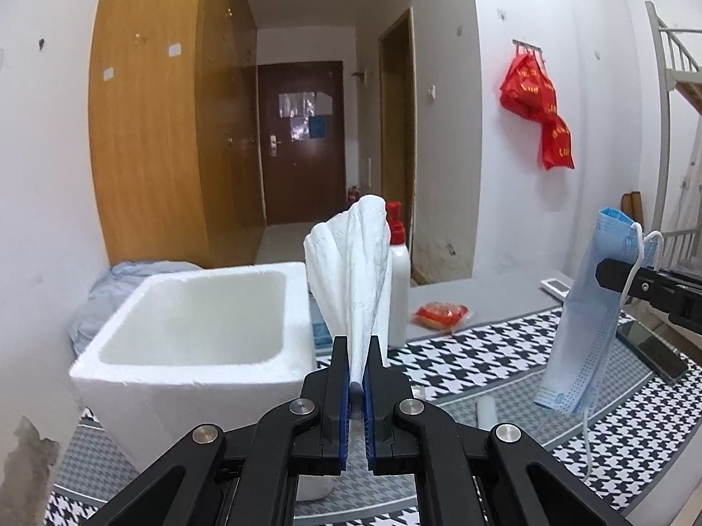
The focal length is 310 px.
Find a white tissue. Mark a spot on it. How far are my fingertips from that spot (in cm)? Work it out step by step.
Where the fingertips would meet: pixel (353, 345), depth ≈ 13.1 cm
White tissue: pixel (347, 255), depth ≈ 14.3 cm
Forward = object depth - fingertip depth = 14.3 - 13.1 = 1.2 cm
Right of the fingertips ≈ -0.3 cm
Down from the fingertips ≈ -3.8 cm
Distance = √(forward² + right² + down²) = √(1.2² + (-0.3)² + (-3.8)²) = 4.0 cm
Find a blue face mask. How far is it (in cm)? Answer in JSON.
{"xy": [576, 365], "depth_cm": 16.2}
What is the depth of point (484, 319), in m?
0.485
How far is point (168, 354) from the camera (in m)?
0.283
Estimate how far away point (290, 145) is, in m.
3.574
